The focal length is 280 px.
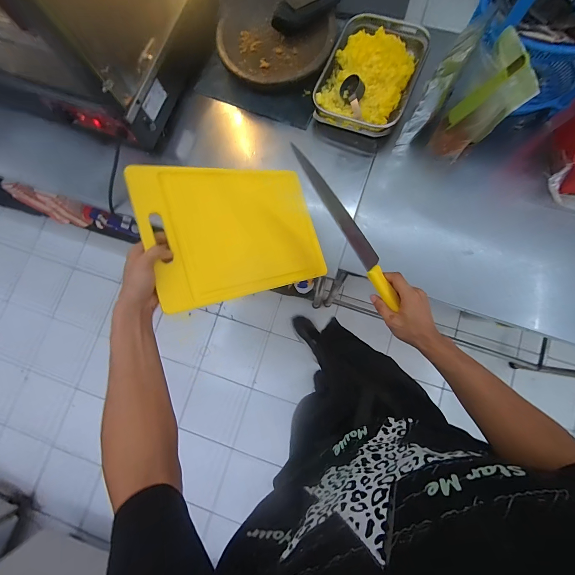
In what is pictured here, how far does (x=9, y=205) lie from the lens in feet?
5.383

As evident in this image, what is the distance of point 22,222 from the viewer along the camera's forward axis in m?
1.674

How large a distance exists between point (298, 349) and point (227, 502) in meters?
0.773

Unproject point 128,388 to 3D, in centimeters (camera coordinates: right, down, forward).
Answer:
(-21.1, 13.4, 37.0)

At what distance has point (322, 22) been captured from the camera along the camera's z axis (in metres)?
0.670

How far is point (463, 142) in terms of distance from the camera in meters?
0.601

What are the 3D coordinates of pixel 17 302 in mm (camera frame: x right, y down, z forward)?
(-1543, 88, 1600)

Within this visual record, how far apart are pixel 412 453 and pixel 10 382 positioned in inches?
81.01

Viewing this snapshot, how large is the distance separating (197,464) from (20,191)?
1.508 metres

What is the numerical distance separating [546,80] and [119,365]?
1049 mm

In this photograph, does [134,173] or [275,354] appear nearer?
[134,173]

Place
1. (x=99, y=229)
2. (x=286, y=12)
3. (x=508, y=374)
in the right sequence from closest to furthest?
(x=286, y=12) < (x=508, y=374) < (x=99, y=229)

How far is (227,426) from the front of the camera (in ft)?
4.623

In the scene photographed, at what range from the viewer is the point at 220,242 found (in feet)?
1.688

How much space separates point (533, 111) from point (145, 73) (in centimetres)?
90.9

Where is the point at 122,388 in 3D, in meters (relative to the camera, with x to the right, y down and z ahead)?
(-0.216, 0.132, 0.368)

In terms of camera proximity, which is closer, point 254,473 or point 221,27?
point 221,27

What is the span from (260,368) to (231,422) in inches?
11.72

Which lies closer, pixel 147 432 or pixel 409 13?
pixel 147 432

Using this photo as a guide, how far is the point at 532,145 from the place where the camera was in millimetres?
656

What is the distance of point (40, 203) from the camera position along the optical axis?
1.343 meters

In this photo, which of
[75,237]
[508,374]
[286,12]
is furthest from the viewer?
[75,237]

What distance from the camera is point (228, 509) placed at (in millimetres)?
1298
